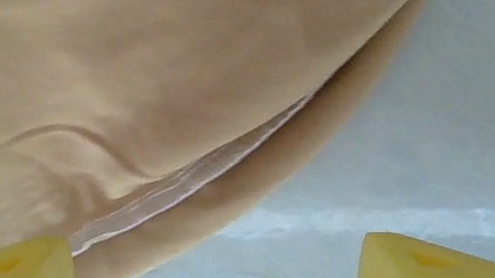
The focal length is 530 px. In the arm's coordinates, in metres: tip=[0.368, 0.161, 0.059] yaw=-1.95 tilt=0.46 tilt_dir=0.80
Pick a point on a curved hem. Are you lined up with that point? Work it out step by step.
Curved hem: at (226, 169)
Going straight down, the gripper lands at: (287, 159)
Gap right in the image: about -0.016 m
Gap up in the image: about -0.005 m
Image right, in the arm's axes = (cos(yaw), sin(yaw)) = (cos(-1.95), sin(-1.95)) = (-0.370, -0.929)
Image up, in the arm's axes = (-sin(yaw), cos(yaw)) = (0.929, -0.370)
Move = gap right * image right + gap up * image up = -0.016 * (-0.370, -0.929) + (-0.005) * (0.929, -0.370) = (0.001, 0.017) m
Target = tip + move = (0.368, 0.161) + (0.001, 0.017) = (0.369, 0.178) m
Length of the move = sqrt(0.001^2 + 0.017^2) = 0.017 m
Lined up (within 0.02 m)? 0.017 < 0.02, so yes
